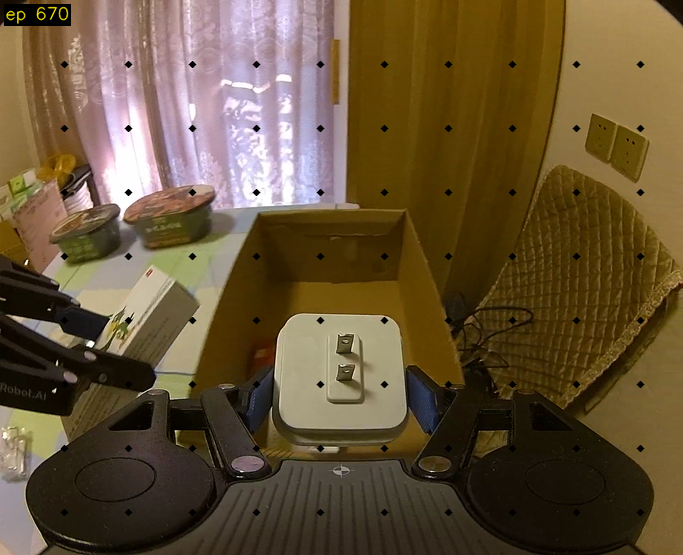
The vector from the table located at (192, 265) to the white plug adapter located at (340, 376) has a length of 52.3 cm.
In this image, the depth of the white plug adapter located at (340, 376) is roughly 11.7 cm.
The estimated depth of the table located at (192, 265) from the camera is 55.1 cm.
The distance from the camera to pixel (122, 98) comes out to 104.9 cm.
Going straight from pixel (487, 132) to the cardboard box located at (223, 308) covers 66.8 cm.
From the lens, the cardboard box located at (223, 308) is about 29.8 cm away.
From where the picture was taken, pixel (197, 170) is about 141.9 cm away.
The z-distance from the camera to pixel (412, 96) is 55.6 cm.
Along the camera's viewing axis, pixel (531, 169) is 66.6 cm out.
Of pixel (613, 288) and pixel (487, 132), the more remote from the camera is pixel (487, 132).
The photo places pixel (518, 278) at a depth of 70.0 cm.
